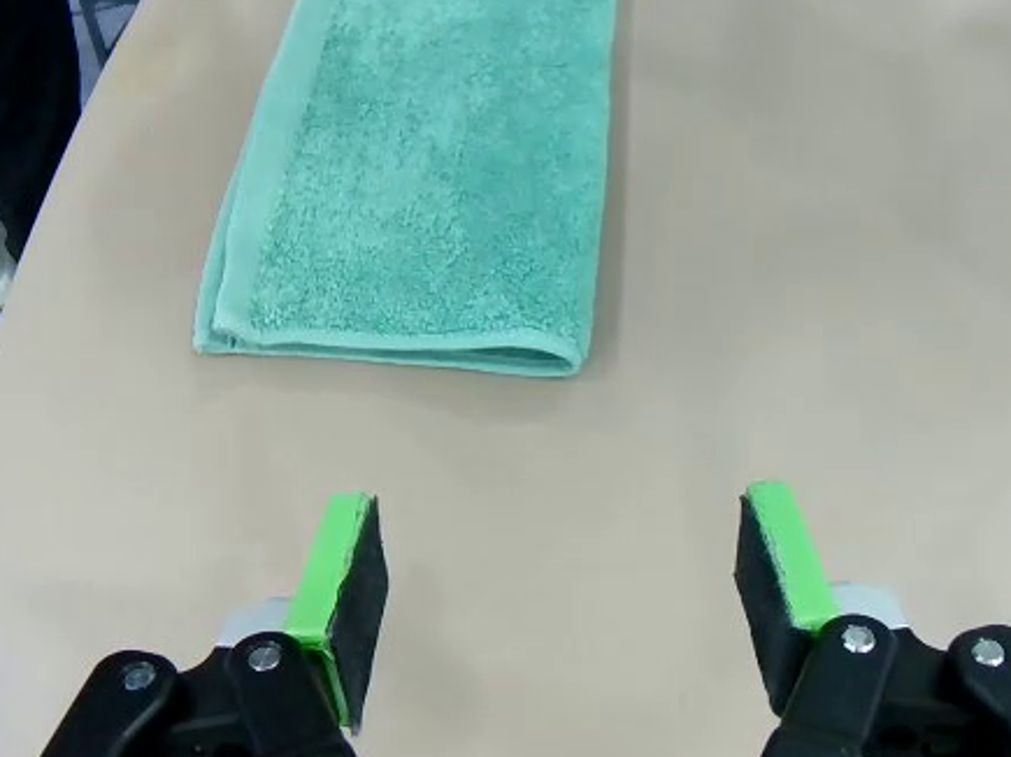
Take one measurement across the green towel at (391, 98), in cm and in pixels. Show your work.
True size ~ 17.5 cm
Edges: (263, 90), (607, 114)
Apparent size = sqrt((607 - 263)**2 + (114 - 90)**2) = 345 px
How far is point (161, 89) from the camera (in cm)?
41.5
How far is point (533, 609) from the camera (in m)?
0.30
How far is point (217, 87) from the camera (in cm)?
41.4
